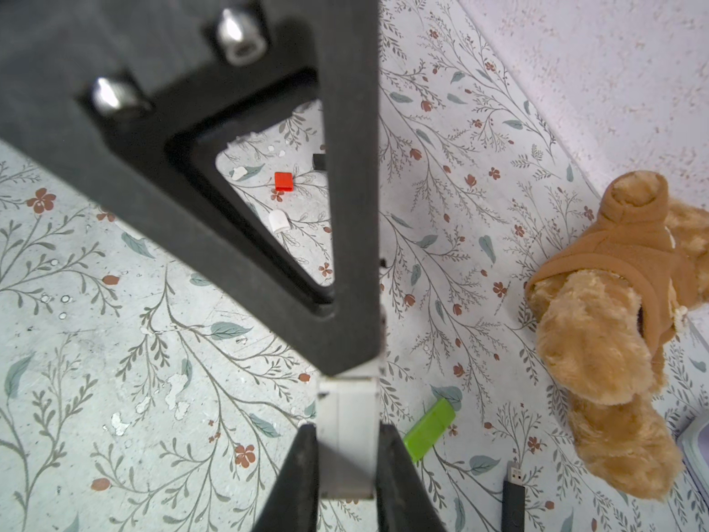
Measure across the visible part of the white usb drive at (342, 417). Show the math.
True size ≈ 1.8 cm
Edges: (317, 415), (379, 420)
Apparent size = √((379 − 317)² + (420 − 415)²) = 62 px
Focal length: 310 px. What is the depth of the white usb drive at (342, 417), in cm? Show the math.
Depth = focal length × true size ÷ apparent size = 310 × 1.8 ÷ 62 = 9.0 cm
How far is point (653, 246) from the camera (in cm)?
27.7
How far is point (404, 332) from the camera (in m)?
0.29
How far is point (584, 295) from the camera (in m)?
0.24
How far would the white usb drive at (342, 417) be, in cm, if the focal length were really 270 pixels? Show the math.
Depth = focal length × true size ÷ apparent size = 270 × 1.8 ÷ 62 = 7.8 cm
